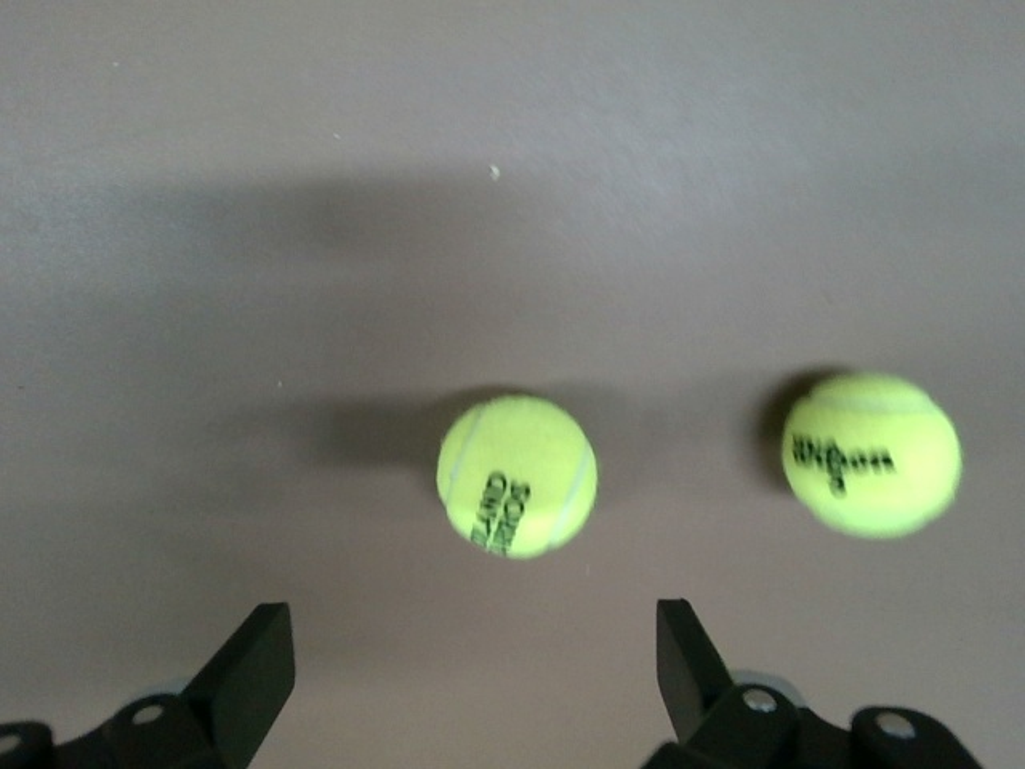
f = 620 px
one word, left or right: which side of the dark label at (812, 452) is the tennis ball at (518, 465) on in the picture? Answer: Left
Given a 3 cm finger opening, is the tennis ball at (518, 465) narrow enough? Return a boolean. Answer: False
